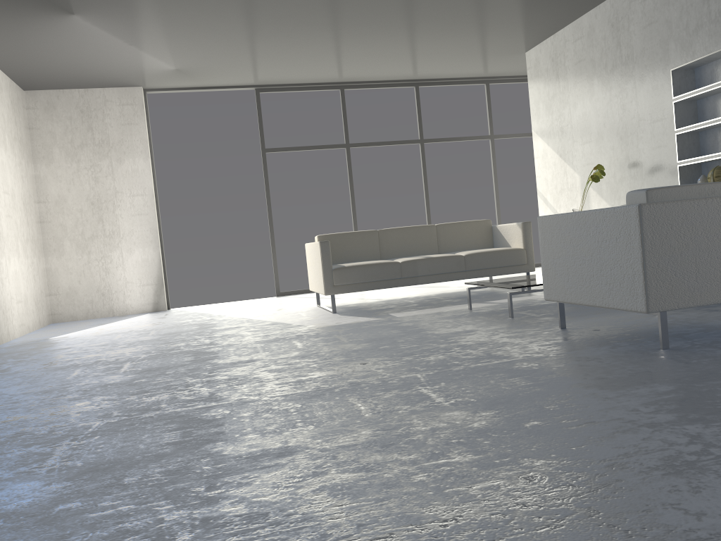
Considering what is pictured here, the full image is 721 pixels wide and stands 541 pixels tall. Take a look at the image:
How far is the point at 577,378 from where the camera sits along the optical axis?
2.19m

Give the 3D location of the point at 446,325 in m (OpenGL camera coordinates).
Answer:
(0.52, -0.33, -3.76)

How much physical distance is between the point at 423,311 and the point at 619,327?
1.69 meters

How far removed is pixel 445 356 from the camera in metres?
2.81

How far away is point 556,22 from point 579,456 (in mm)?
5604

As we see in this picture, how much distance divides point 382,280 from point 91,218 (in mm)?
3599

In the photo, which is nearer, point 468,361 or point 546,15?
point 468,361

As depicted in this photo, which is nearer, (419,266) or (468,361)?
(468,361)

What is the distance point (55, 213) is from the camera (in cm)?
673

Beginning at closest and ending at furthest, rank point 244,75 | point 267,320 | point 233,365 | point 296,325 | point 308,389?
point 308,389
point 233,365
point 296,325
point 267,320
point 244,75

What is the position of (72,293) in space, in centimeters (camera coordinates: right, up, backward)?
(-313, -25, -679)

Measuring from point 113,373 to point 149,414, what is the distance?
1071 millimetres

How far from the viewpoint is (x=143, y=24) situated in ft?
16.8

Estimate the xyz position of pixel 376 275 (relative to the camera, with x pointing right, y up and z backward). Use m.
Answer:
(0.13, -0.04, -5.10)

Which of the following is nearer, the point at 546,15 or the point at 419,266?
the point at 419,266

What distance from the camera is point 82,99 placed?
6.77m

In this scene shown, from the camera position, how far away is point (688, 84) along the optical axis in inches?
196

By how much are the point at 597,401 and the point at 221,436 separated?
3.76 ft

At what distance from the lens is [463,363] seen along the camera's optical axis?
2622 millimetres

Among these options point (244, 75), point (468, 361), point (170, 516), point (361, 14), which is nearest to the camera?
point (170, 516)

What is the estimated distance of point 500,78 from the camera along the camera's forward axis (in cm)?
803

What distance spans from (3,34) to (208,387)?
4.08 meters

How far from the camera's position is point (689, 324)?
9.93 feet
